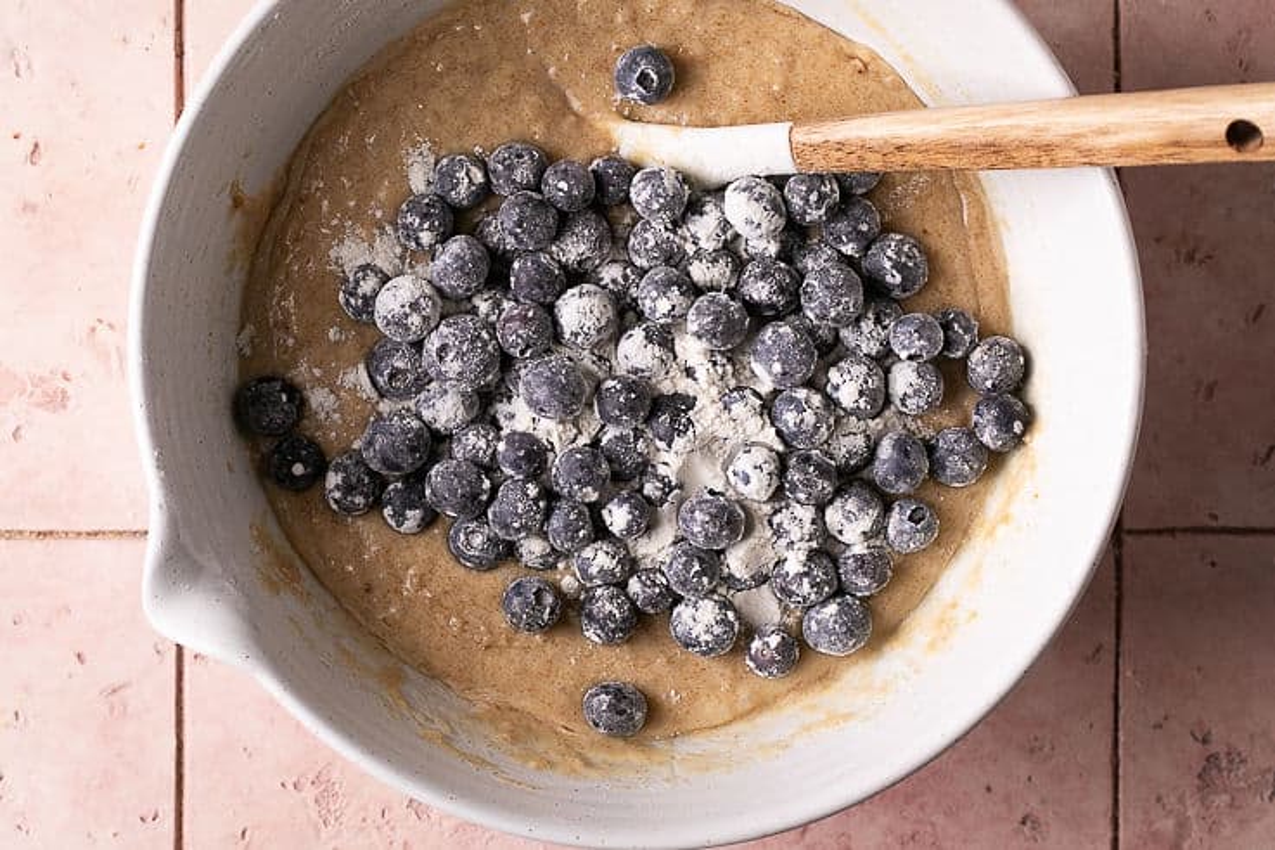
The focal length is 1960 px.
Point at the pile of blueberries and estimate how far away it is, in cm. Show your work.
Position in the image: (630, 305)
Opposite edges: (249, 381), (1025, 430)
Size in the image = √((1025 - 249)² + (430 - 381)²) = 778 px
Real size ≈ 18.5 cm
Depth = focal length × real size / size in the image = 1960 × 18.5 / 778 = 46.6 cm
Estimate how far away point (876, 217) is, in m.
0.47
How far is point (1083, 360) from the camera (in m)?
0.46
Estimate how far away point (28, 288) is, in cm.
51.5
